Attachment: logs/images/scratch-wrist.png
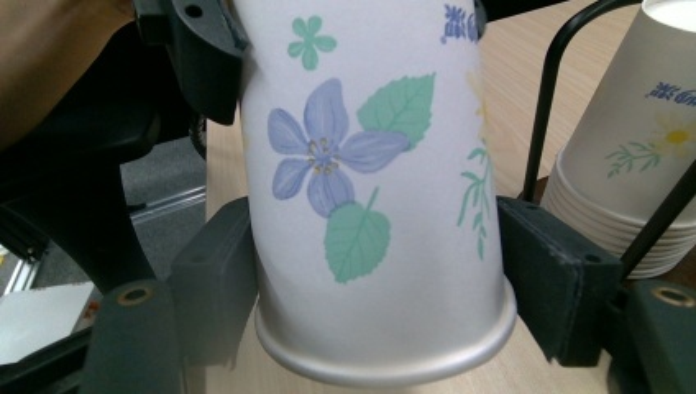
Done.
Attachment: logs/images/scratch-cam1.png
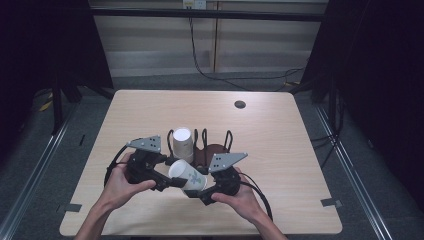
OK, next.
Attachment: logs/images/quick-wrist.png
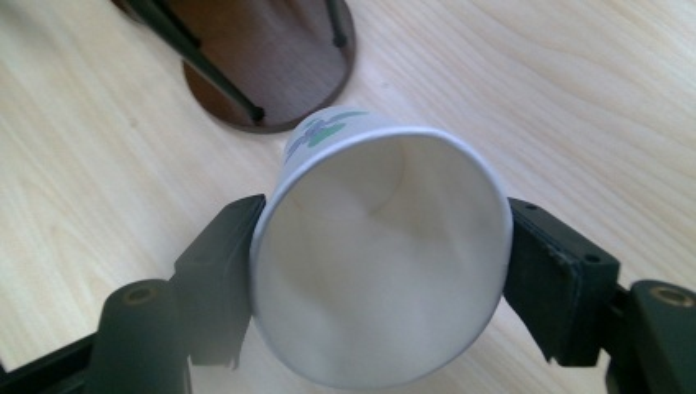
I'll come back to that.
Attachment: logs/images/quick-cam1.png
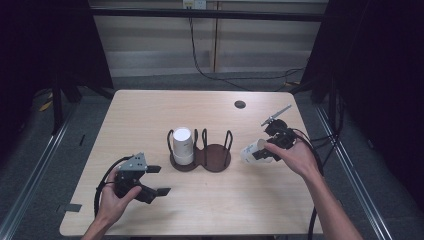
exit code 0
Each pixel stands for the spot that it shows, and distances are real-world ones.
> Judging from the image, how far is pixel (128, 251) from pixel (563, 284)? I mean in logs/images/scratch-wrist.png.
46.3 centimeters.
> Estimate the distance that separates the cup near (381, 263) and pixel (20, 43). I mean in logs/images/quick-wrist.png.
29.8 centimeters.
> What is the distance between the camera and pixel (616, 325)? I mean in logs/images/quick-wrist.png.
6.5 centimeters.
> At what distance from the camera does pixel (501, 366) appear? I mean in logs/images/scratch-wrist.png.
17.8 centimeters.
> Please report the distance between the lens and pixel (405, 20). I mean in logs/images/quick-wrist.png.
21.5 centimeters.
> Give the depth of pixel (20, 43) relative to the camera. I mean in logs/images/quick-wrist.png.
24.9 centimeters.
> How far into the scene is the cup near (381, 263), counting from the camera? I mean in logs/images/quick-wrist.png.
13.7 centimeters.
